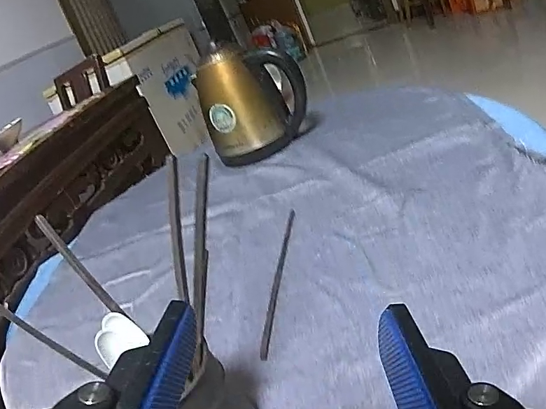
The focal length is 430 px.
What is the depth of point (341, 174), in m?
0.625
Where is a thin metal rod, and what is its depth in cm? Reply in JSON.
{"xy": [274, 293], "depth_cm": 45.6}
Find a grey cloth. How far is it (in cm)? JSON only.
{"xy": [417, 201], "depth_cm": 49.7}
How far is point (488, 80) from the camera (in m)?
2.215
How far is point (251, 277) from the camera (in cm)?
49.9
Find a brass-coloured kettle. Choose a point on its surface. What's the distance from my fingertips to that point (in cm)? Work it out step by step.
Where the fingertips would meet: pixel (287, 316), depth ≈ 12.9 cm
Brass-coloured kettle: pixel (250, 123), depth ≈ 75.8 cm
Forward = object depth − fingertip depth = 75.8 − 12.9 = 62.9 cm
Right of the fingertips ≈ -6.0 cm
Down from the fingertips ≈ -16.9 cm
Distance = √(forward² + right² + down²) = √(62.9² + (-6.0)² + (-16.9)²) = 65.4 cm
